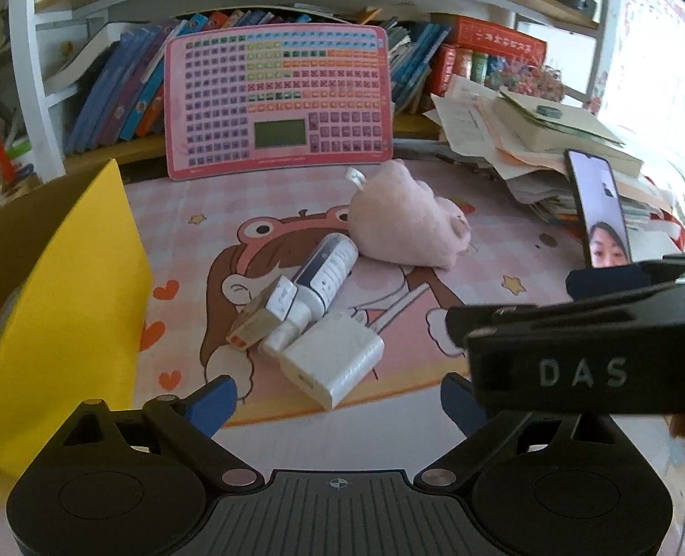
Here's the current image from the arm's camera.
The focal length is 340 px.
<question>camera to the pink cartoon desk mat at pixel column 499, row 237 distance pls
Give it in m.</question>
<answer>Estimated at 0.356 m.</answer>
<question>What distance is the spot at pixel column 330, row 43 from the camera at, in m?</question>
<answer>It's about 0.402 m away.</answer>
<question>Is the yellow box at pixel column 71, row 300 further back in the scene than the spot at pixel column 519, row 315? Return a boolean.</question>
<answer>true</answer>
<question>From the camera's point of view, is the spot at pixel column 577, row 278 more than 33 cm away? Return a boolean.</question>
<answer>false</answer>
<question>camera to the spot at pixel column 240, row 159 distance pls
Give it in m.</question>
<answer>Approximately 0.430 m.</answer>
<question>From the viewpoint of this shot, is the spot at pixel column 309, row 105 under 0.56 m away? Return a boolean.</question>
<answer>true</answer>
